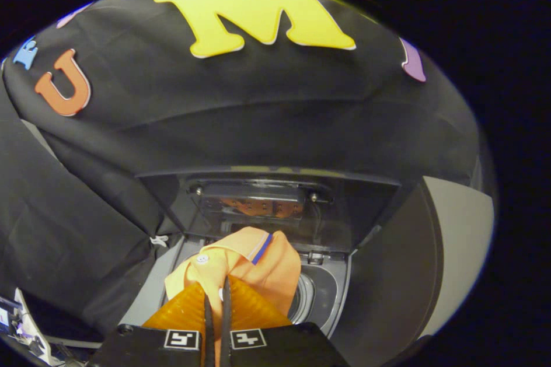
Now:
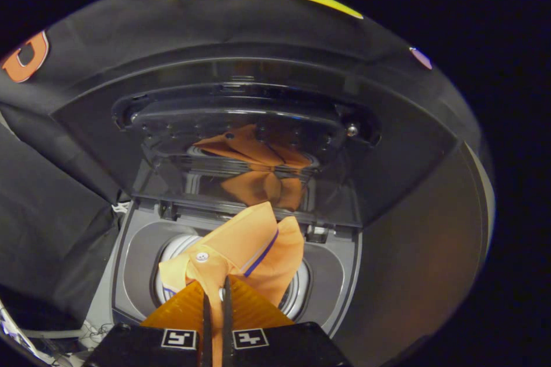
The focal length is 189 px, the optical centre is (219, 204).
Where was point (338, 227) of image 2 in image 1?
[332, 253]
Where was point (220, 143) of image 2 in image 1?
[243, 205]
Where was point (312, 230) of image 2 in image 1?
[311, 255]
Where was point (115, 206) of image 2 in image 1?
[153, 239]
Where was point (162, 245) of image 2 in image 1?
hidden
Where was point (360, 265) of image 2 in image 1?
[349, 280]
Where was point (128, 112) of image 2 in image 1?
[193, 186]
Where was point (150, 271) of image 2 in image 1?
hidden
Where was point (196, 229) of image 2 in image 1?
hidden
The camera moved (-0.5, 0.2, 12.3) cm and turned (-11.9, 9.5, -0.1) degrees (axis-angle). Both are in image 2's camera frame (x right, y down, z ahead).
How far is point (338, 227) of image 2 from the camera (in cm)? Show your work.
Same point in image 1: (332, 253)
Lens distortion: too large to triangulate
Depth by eye: about 21.6 cm
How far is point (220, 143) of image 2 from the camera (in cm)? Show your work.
Same point in image 1: (243, 205)
Lens distortion: too large to triangulate
Depth by eye: about 13.2 cm
